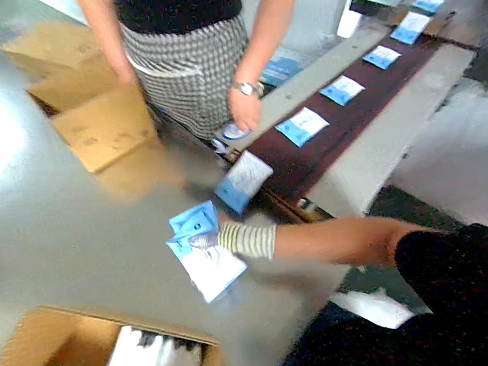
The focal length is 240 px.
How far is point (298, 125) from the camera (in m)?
0.68
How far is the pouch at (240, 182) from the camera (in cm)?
59.6
